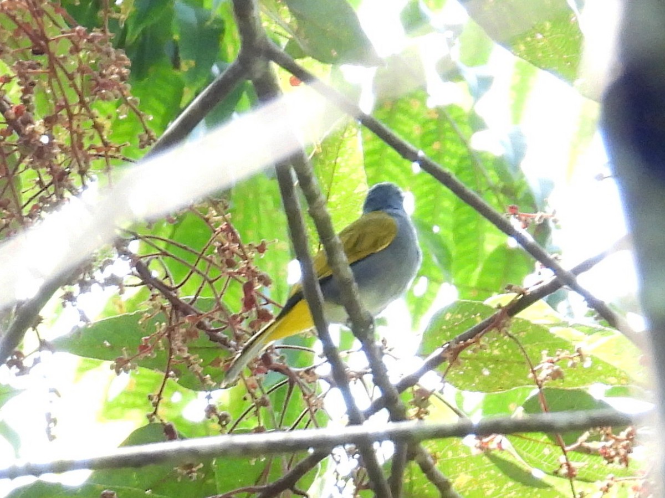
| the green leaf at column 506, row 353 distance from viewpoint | 26.0 inches |
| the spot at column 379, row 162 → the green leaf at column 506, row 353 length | 5.9 inches |
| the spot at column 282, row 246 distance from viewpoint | 27.8 inches |
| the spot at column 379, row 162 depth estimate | 28.9 inches |
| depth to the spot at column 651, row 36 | 14.1 inches |
